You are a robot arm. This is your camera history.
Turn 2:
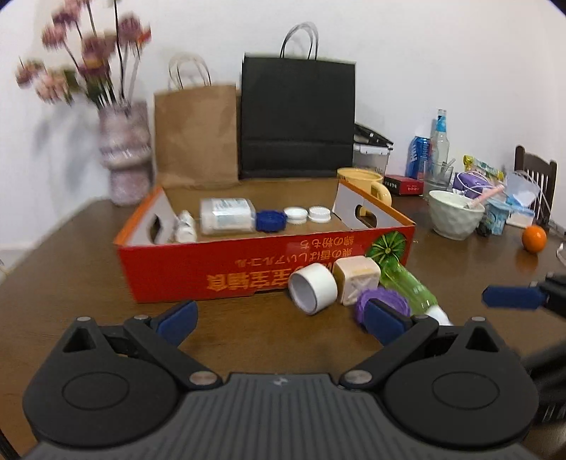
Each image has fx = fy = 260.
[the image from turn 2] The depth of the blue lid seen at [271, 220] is 41.3 centimetres.
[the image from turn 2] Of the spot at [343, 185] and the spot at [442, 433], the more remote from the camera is the spot at [343, 185].
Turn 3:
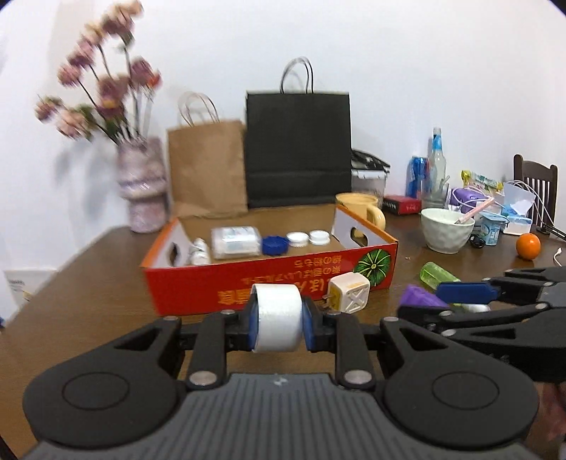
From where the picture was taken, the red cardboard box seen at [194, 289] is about 29.6 centimetres away.
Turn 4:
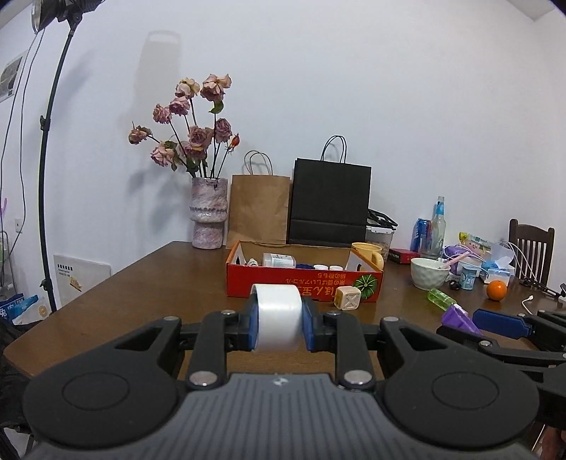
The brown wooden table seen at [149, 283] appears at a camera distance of 53.6 centimetres.
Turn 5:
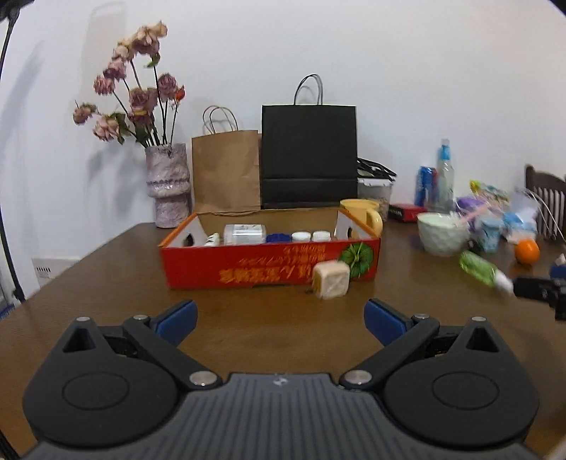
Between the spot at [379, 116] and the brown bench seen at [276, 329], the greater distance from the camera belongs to the spot at [379, 116].
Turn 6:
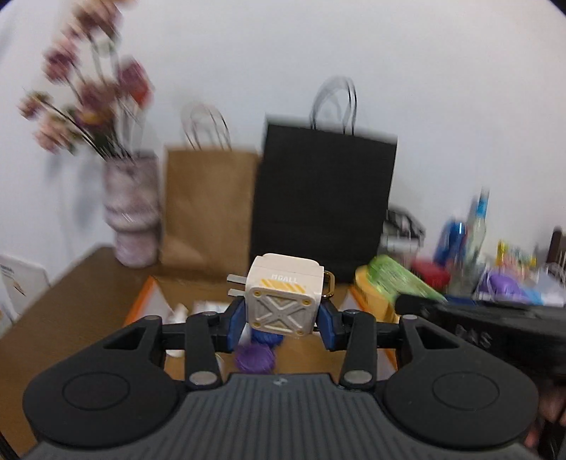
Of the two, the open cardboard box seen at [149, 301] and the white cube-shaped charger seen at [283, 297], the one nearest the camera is the white cube-shaped charger.
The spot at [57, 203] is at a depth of 58.1 centimetres.
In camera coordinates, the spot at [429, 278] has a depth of 56.3 centimetres.
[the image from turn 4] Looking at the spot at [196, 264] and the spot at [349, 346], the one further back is the spot at [196, 264].
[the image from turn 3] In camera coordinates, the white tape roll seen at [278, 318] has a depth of 12.6 centimetres.
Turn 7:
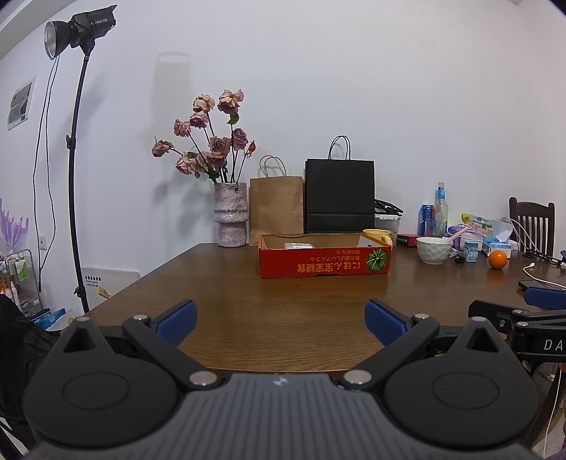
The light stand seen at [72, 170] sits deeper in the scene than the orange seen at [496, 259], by 14.4 centimetres.
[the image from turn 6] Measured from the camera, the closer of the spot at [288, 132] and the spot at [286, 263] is the spot at [286, 263].
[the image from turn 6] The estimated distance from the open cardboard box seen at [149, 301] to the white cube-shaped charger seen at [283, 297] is 28.6 centimetres.
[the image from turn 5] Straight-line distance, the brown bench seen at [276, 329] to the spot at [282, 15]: 87.1 centimetres.
